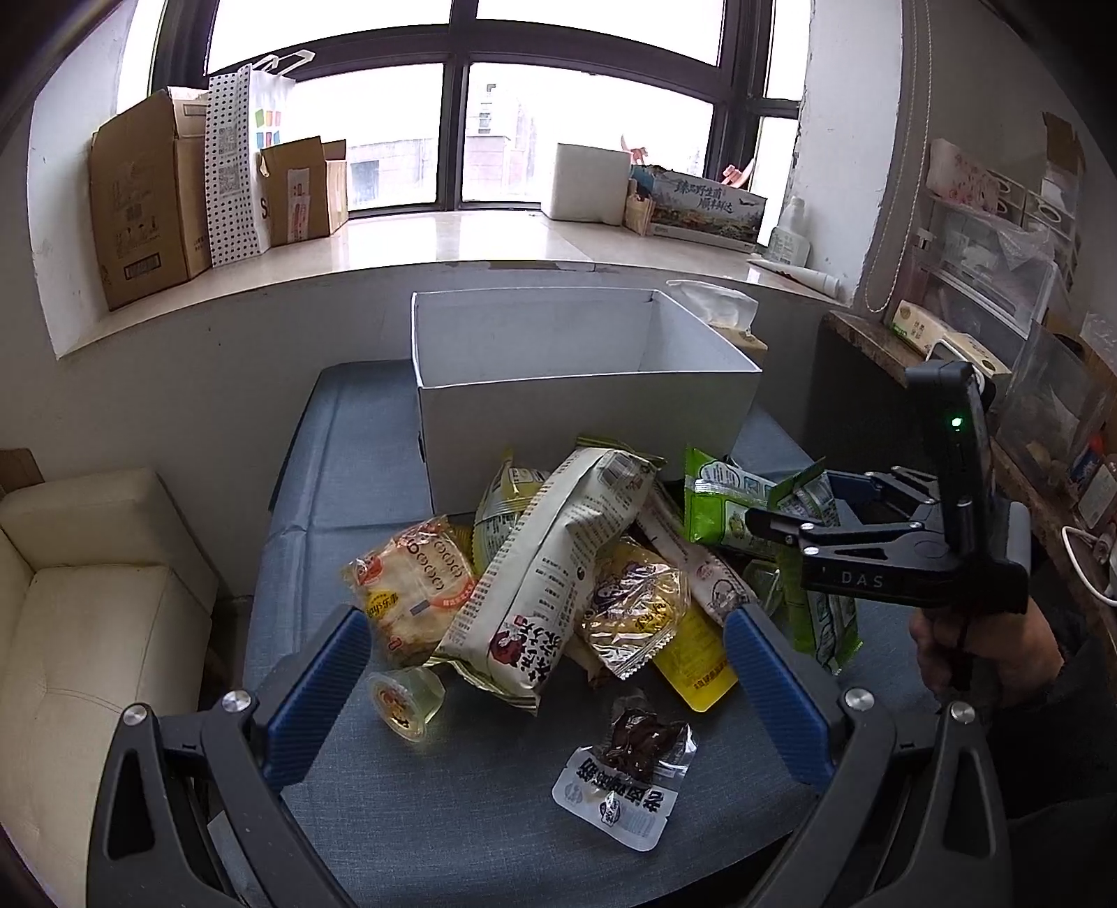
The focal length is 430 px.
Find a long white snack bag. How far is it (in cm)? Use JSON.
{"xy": [506, 638], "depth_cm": 20.5}
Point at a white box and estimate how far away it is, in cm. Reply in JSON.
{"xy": [634, 395], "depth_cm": 31.5}
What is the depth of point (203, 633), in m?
0.619
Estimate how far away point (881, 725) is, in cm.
5.5
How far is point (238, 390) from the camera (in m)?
0.494
